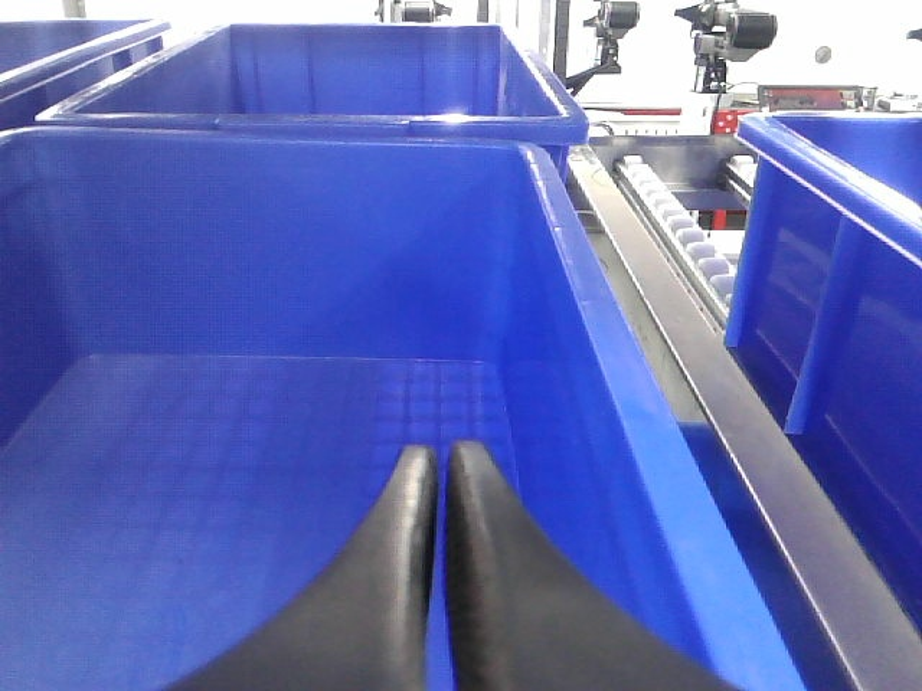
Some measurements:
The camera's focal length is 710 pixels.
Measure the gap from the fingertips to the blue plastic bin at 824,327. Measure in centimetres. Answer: About 34.2 centimetres
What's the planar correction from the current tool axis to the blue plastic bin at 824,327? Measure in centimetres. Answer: 21.1 centimetres to the right; 7.9 centimetres down
